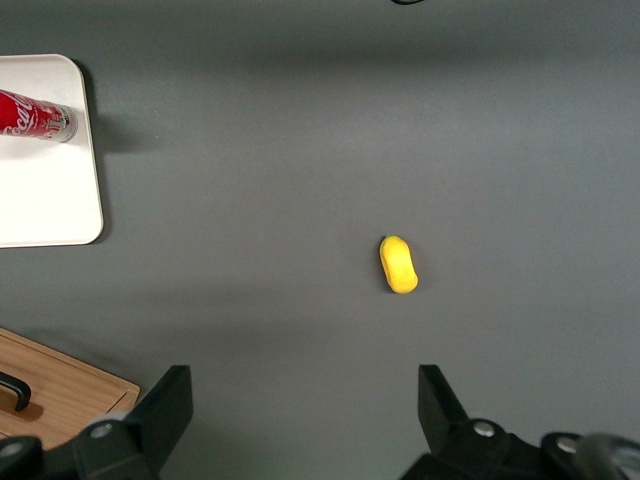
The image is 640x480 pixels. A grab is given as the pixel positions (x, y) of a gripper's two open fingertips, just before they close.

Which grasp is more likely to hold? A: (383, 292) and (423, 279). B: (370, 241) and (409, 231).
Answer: A

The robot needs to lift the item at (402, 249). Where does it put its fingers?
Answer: [[376, 269], [415, 257]]

